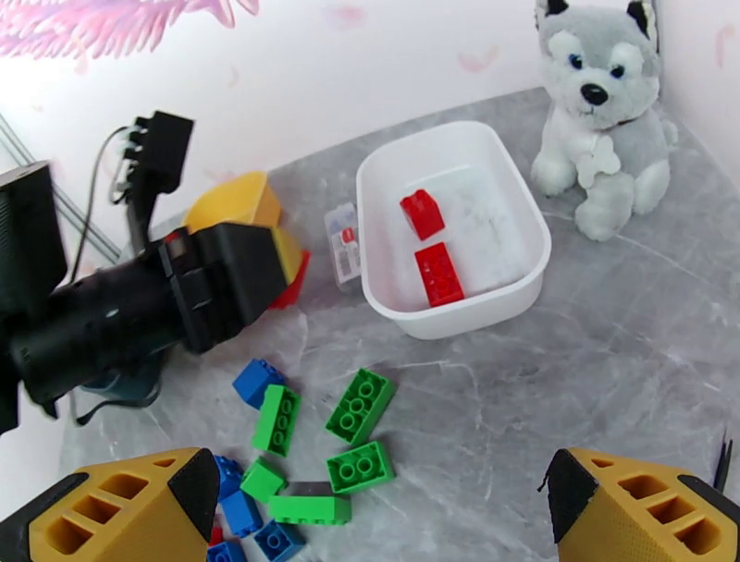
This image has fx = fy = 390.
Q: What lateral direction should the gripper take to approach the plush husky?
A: Right.
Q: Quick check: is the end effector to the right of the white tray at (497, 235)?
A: No.
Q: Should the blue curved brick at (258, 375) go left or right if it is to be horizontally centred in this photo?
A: Right.
